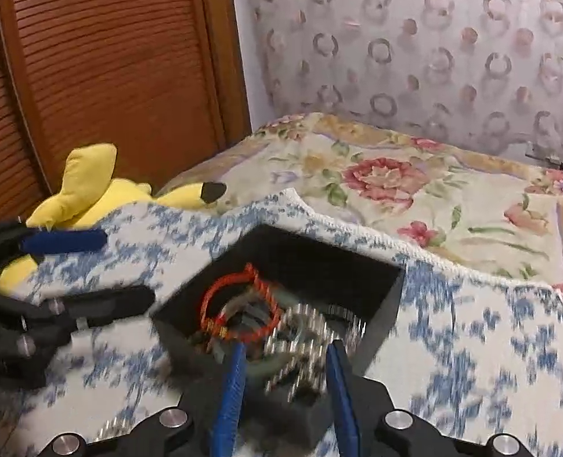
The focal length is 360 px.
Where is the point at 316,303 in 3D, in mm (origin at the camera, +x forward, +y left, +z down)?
(288, -28, 61)

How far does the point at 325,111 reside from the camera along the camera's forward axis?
2.14m

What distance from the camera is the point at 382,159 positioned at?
3.859 ft

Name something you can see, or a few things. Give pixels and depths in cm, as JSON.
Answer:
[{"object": "box", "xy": [374, 284], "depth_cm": 25.0}, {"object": "slatted wooden door", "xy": [55, 17], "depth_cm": 66.5}]

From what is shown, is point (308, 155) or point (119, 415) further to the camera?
point (308, 155)

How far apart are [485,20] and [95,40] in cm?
173.1

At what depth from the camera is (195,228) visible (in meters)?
0.41

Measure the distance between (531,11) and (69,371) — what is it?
2.12m

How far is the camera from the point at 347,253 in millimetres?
258

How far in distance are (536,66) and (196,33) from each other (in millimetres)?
1616

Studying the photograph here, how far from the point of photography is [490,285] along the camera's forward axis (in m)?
0.29

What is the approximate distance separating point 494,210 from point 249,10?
1897mm

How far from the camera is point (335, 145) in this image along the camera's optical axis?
4.167ft

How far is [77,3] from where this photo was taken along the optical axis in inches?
27.73

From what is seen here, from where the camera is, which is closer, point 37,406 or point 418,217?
point 37,406

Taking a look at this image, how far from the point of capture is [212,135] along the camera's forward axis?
1.34 m

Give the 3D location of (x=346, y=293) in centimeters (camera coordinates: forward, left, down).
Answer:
(26.9, -5.0, 5.0)

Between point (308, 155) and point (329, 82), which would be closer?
point (308, 155)
